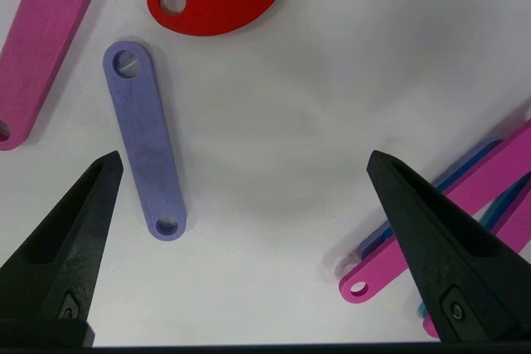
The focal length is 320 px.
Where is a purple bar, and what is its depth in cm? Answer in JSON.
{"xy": [144, 143], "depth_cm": 13.1}
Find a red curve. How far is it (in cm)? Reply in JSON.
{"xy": [207, 15], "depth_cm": 11.6}
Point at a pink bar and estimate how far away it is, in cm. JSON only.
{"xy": [29, 69], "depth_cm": 11.7}
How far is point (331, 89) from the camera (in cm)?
13.6
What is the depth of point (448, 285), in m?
0.079
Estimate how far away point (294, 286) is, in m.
0.173
